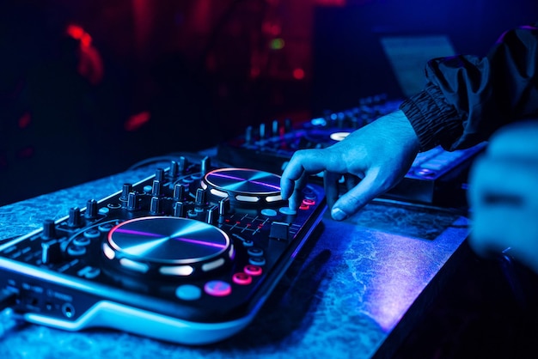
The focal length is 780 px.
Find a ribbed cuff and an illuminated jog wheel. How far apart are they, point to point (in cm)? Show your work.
Ribbed cuff: at (432, 118), depth: about 97.0 cm
Illuminated jog wheel: at (168, 247), depth: about 77.3 cm
Difference across the image: about 33.4 cm
Depth difference = 97.0 - 77.3 = 19.7 cm
Total distance = sqrt(difference across the image^2 + depth difference^2) = sqrt(33.4^2 + 19.7^2) = 38.8 cm
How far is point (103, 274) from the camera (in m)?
0.75
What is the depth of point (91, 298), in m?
0.73
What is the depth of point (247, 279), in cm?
75.8
